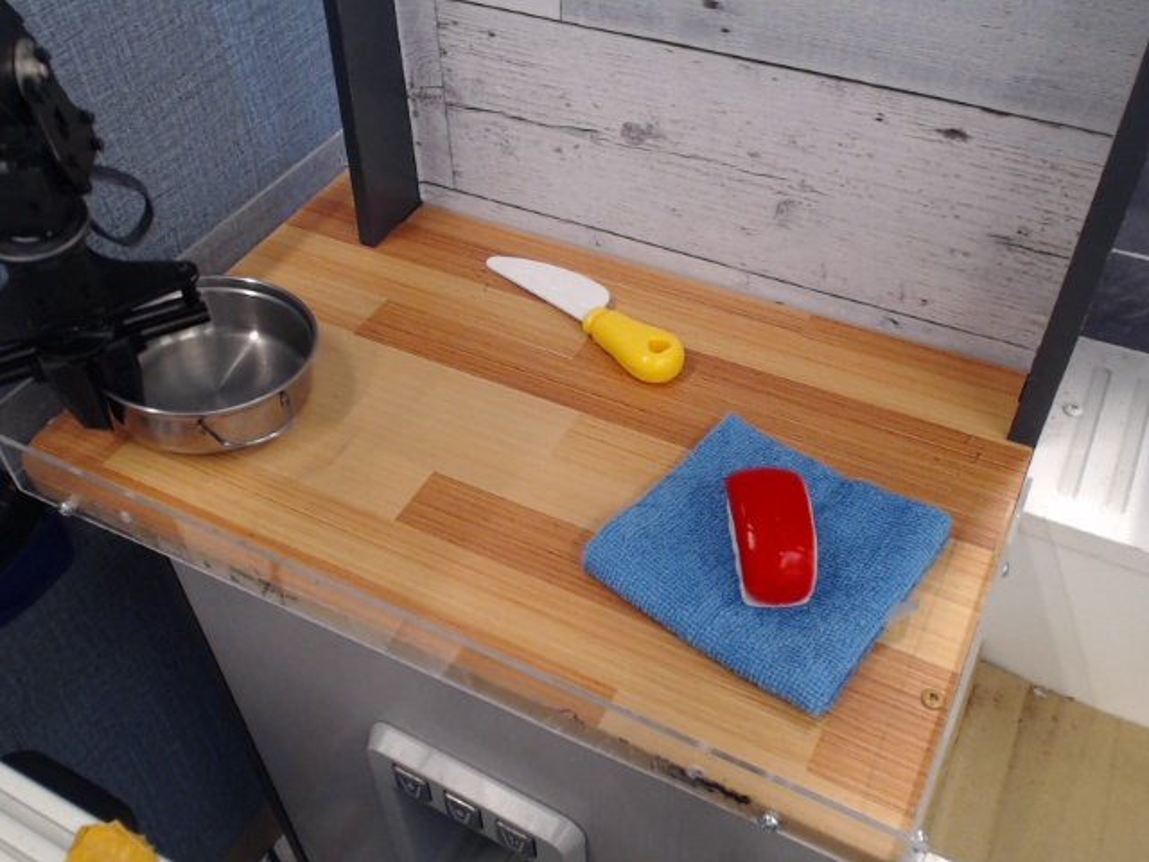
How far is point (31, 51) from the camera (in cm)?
35.6
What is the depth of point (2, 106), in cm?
33.5
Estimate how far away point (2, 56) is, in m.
0.334
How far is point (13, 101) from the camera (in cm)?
34.3
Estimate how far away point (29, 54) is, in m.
0.354
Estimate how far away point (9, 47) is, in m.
0.339
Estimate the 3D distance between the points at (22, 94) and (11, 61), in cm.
1.1
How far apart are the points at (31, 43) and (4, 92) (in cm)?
3.3
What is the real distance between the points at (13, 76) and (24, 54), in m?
0.013
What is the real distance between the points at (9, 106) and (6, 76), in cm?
1.0
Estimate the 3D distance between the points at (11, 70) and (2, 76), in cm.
0.7
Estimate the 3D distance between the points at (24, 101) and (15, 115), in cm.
0.7
